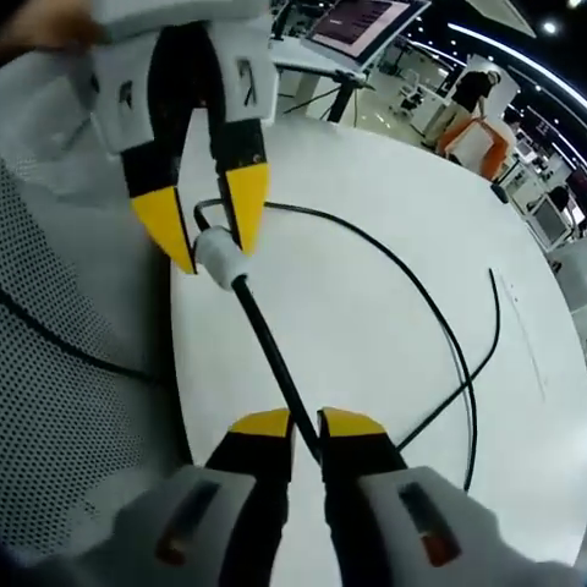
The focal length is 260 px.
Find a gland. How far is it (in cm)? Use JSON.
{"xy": [218, 253], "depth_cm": 11.2}
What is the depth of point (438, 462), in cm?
20.9
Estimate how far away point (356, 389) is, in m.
0.225
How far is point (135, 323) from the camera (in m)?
0.181
